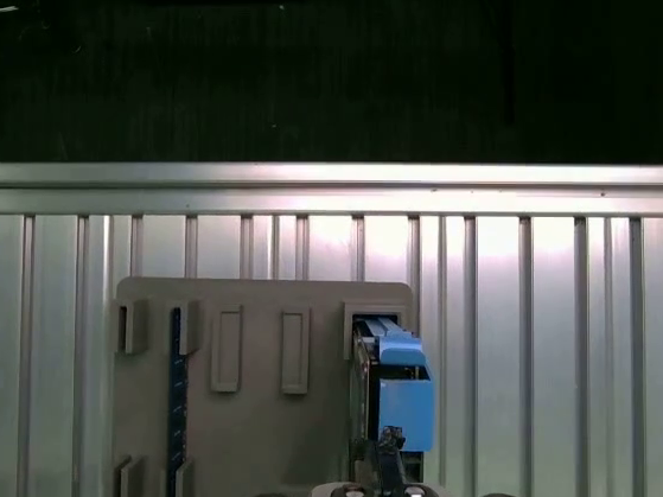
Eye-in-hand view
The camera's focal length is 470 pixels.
<question>Say the depth of the disk @ (400,386). (in centimetres)</question>
<answer>It's roughly 17.9 cm from the lens.</answer>
<question>Say the depth of the point at (582,253). (in centimetres)</question>
<answer>It's roughly 32.7 cm from the lens.</answer>
<question>Say the depth of the point at (192,375). (in centimetres)</question>
<answer>It's roughly 32.3 cm from the lens.</answer>
<question>Say the depth of the point at (116,323). (in centimetres)</question>
<answer>It's roughly 30.6 cm from the lens.</answer>
